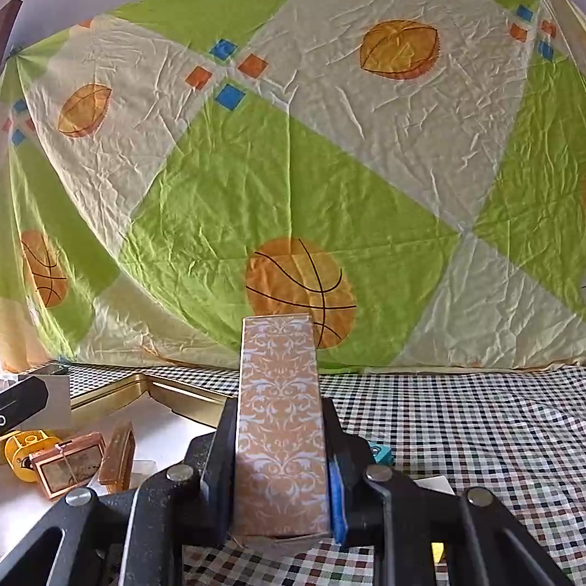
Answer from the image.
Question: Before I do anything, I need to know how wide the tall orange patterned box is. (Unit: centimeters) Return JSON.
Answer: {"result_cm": 2.4}

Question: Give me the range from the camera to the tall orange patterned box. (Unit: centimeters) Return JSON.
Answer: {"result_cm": 7.7}

